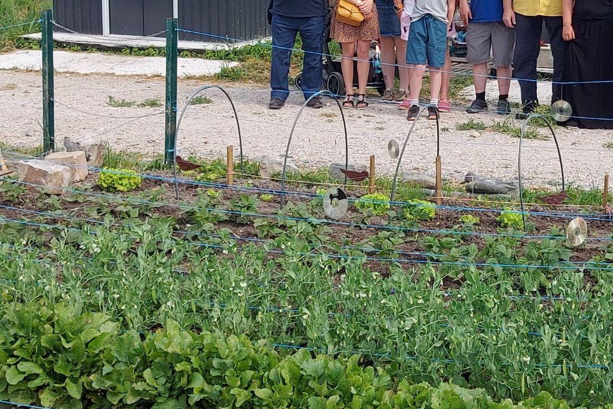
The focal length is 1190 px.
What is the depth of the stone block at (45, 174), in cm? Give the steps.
Opposite edges: (17, 167), (71, 181)
Physical size ~ 36.1 cm
Size in the image = sqrt((71 - 17)**2 + (181 - 167)**2) = 56 px
Distance = focal length * physical size / size in the image = 1190 * 36.1 / 56 = 767.1 cm
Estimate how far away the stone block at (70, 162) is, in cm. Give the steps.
Opposite edges: (44, 158), (87, 158)
Physical size ~ 28.9 cm
Size in the image = 87 - 44 = 43 px
Distance = focal length * physical size / size in the image = 1190 * 28.9 / 43 = 799.8 cm
